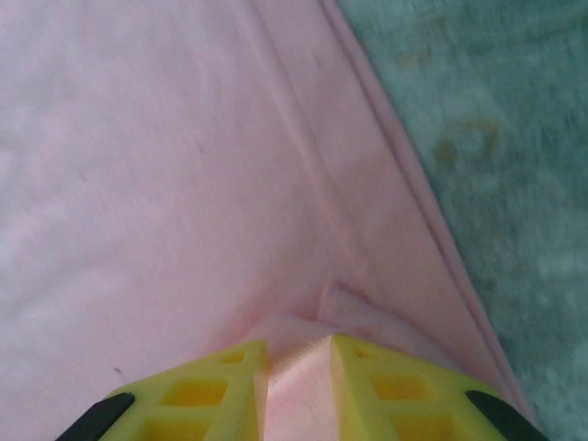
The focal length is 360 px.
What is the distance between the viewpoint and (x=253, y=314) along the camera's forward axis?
11.6 cm

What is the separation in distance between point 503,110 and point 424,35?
27 millimetres

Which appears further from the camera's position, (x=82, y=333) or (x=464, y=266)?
(x=82, y=333)

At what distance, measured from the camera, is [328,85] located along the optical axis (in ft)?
0.33

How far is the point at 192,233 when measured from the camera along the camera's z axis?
12.3cm

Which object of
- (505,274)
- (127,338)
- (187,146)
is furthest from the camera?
(127,338)

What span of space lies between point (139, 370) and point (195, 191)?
0.08 meters

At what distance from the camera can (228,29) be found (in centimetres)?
11.0

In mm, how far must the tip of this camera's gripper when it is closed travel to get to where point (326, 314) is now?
15

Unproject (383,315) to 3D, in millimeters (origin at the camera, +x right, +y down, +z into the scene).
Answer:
(24, 26, 96)

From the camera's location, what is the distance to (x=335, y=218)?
10.2 cm

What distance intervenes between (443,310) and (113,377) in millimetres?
133

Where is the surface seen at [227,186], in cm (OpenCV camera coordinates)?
(-2.2, -1.1, 11.6)

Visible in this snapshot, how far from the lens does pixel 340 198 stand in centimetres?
10.1

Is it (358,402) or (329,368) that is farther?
(329,368)

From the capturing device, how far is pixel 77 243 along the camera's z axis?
0.485 feet

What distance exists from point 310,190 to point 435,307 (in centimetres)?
4.6

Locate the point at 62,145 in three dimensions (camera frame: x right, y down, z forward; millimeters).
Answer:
(-95, -31, 146)

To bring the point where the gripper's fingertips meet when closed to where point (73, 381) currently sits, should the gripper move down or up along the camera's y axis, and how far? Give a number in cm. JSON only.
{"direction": "down", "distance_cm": 3.6}

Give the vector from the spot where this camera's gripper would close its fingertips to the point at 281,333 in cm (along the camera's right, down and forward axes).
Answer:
(-0.5, -0.1, 1.5)

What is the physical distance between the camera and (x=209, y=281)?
122 mm

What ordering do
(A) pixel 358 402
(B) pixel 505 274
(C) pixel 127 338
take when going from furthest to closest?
(C) pixel 127 338
(B) pixel 505 274
(A) pixel 358 402

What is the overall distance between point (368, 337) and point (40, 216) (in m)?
0.15

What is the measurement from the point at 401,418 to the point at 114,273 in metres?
0.12

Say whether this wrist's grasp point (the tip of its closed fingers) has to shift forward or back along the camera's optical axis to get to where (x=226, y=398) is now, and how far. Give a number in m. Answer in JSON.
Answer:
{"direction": "back", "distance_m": 0.030}

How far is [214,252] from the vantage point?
120mm

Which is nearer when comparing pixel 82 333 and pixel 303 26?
pixel 303 26
